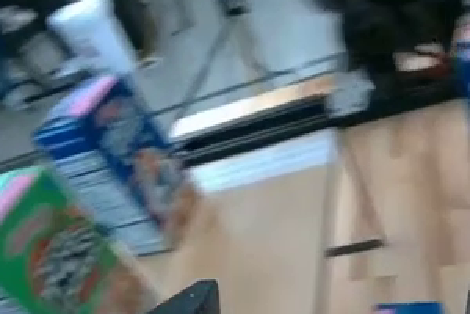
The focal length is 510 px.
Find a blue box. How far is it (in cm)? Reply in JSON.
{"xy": [101, 138], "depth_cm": 33.6}
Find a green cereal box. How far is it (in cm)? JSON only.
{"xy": [21, 261], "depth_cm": 26.2}
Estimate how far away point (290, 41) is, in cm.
332.1
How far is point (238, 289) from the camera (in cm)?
33.0
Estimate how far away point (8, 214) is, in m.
0.26
